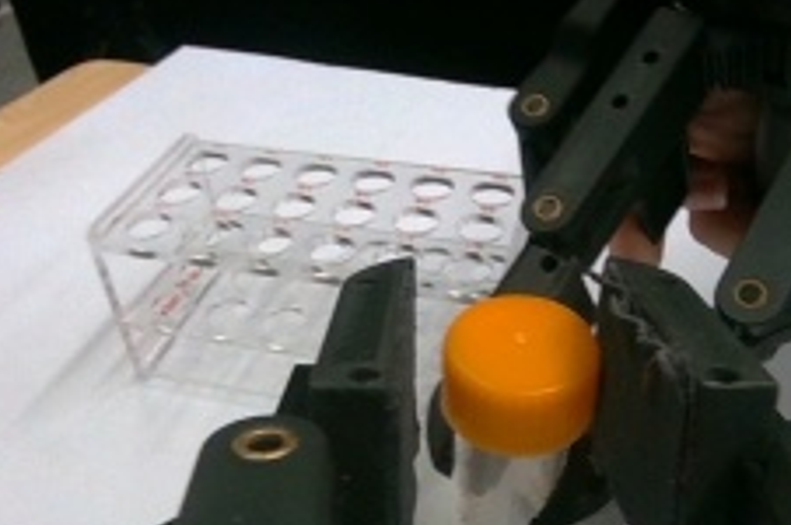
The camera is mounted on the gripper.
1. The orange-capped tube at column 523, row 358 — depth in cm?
Along the camera's viewing axis, the orange-capped tube at column 523, row 358 is 9.9 cm out.
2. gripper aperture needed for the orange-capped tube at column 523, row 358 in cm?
To fit around the orange-capped tube at column 523, row 358, the fingers should spread 1.9 cm.
